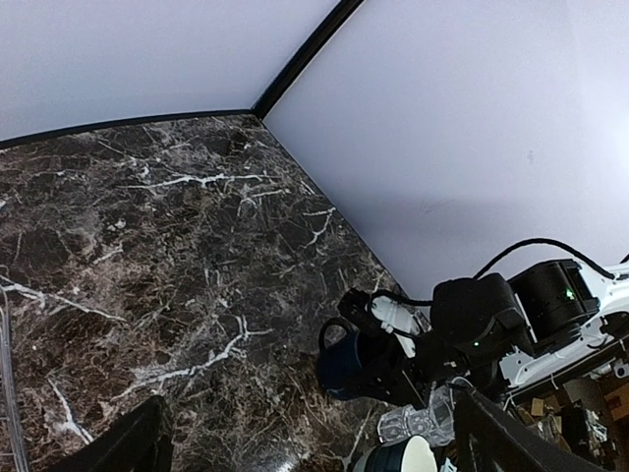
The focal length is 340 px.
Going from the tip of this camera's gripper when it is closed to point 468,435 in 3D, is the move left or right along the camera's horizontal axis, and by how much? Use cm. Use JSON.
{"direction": "right", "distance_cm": 4.6}

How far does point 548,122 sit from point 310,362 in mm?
623

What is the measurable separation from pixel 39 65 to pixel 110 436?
442 mm

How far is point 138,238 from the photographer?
381mm

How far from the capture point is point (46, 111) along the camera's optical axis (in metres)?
0.350

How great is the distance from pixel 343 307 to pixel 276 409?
6.09 inches

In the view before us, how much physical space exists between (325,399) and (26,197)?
46.0 cm

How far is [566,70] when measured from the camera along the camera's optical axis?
46.6 centimetres

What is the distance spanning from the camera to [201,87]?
1.938 feet

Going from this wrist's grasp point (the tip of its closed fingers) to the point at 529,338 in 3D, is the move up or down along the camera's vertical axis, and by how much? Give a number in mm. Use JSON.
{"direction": "down", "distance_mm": 38}

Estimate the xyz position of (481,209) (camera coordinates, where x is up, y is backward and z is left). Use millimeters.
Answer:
(57, -647, -369)

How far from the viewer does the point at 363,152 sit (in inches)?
29.19

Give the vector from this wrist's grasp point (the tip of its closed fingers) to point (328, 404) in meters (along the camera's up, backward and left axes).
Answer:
(-0.171, -0.324, -0.028)

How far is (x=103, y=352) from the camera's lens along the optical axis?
0.916 ft

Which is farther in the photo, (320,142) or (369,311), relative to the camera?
(320,142)

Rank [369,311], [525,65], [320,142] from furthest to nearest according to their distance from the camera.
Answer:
[320,142]
[525,65]
[369,311]

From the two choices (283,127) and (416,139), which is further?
(283,127)

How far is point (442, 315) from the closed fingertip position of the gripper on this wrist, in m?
0.199

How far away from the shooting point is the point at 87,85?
0.378 meters

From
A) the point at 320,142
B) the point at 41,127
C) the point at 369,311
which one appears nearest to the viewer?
the point at 369,311

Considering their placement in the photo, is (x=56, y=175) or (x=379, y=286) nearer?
(x=56, y=175)

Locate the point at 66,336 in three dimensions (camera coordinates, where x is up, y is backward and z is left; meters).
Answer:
(-0.097, -0.261, 0.233)

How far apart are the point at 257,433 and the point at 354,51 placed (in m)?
0.738

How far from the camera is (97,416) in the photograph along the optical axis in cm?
23.9

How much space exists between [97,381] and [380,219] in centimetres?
65.5

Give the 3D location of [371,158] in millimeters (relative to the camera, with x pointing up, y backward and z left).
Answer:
(175, -734, -147)

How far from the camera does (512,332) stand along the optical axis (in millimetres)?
252
